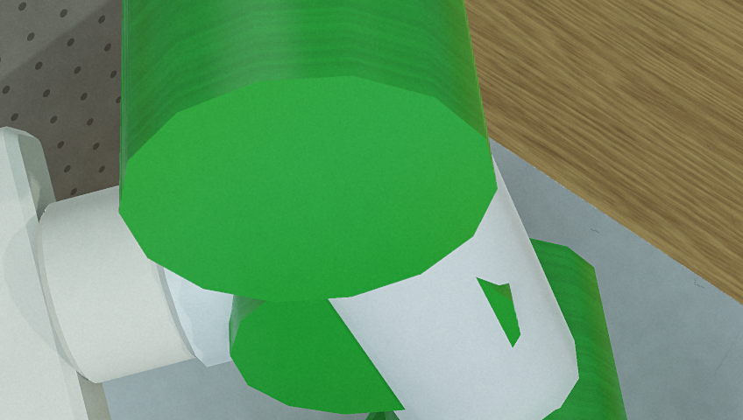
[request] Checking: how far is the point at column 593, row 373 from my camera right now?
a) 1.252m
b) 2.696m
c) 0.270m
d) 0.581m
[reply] d
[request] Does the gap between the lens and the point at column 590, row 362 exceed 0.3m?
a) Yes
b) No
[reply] a
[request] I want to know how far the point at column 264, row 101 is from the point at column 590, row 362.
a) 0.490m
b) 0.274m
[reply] b
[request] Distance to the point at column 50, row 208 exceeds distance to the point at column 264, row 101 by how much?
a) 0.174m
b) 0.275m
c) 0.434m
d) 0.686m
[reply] a
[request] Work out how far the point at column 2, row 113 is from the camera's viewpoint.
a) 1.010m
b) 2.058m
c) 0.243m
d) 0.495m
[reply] a
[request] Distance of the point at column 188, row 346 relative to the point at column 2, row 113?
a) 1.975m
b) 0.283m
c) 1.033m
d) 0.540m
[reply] d
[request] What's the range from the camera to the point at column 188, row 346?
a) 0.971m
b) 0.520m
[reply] b
